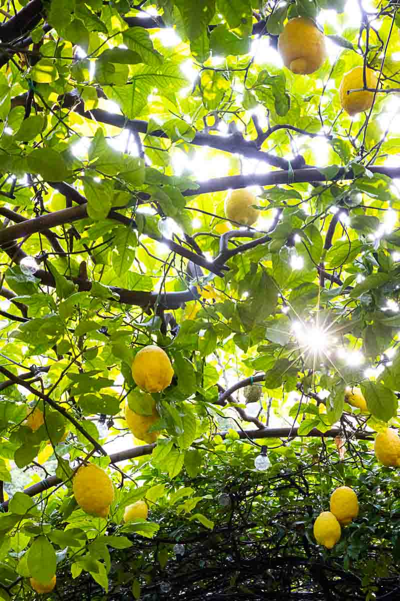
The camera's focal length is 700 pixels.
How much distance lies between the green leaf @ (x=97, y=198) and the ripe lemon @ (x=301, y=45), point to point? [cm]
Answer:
~44.1 centimeters
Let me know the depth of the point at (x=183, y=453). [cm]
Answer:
~159.7 centimeters
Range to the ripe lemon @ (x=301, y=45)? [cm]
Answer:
~121.6 centimeters
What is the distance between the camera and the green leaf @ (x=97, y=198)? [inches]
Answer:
~45.9 inches
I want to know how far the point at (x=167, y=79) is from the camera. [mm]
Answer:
~1309 millimeters
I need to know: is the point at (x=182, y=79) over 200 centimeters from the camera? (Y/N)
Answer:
N
